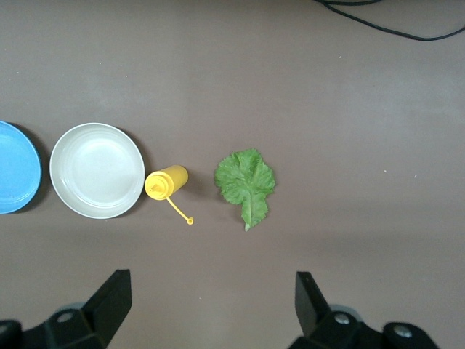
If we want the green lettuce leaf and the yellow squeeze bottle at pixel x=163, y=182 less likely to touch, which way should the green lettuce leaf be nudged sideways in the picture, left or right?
right
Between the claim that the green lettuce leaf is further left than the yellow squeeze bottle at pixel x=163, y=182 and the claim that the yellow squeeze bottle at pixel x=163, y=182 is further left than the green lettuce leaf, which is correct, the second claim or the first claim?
the second claim
